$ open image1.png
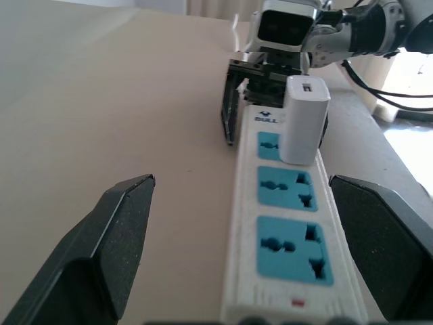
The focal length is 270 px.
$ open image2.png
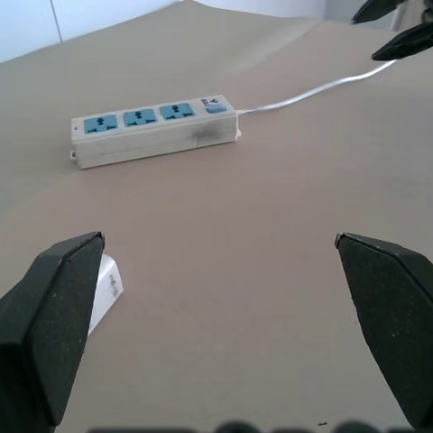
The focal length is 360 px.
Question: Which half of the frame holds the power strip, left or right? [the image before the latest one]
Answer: Right

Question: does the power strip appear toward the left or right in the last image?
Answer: Left

